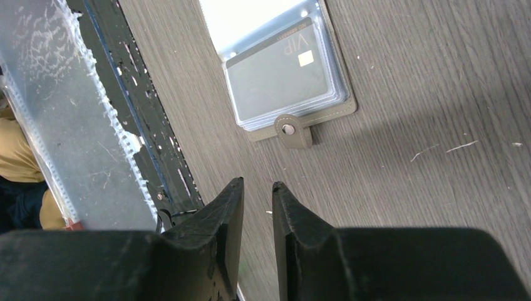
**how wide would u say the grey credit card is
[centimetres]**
5.3

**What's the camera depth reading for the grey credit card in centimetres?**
20.6

